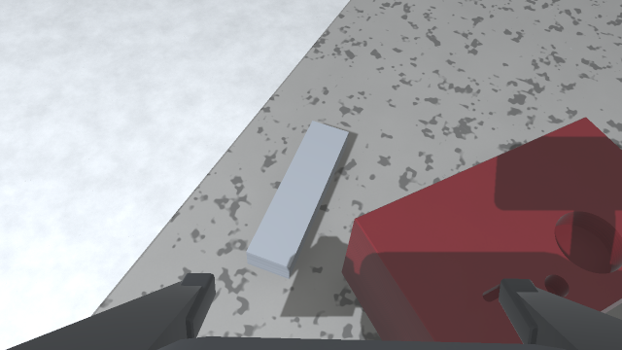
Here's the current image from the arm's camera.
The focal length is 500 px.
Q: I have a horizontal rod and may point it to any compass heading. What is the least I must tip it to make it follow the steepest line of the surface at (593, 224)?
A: 90 degrees
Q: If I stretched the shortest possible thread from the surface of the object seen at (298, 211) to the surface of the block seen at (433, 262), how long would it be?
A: 2.2 centimetres
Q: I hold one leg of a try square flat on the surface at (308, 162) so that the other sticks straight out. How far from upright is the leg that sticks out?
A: 0 degrees
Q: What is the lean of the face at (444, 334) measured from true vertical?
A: 90 degrees
